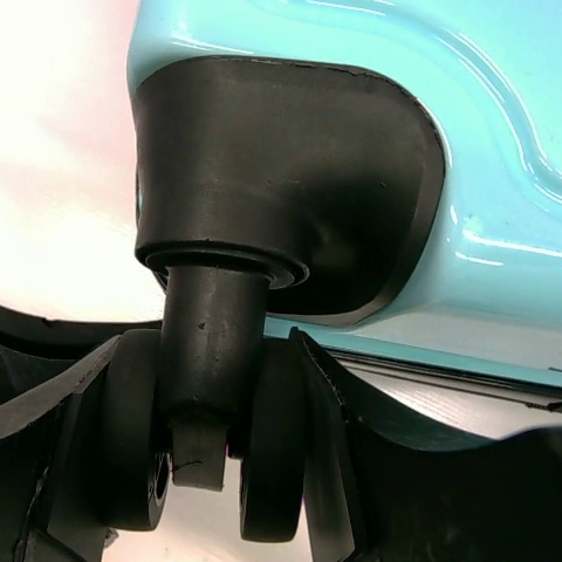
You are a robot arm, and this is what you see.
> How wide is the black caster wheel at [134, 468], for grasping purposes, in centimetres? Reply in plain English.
Edge to edge, the black caster wheel at [134, 468] spans 1.4 centimetres.
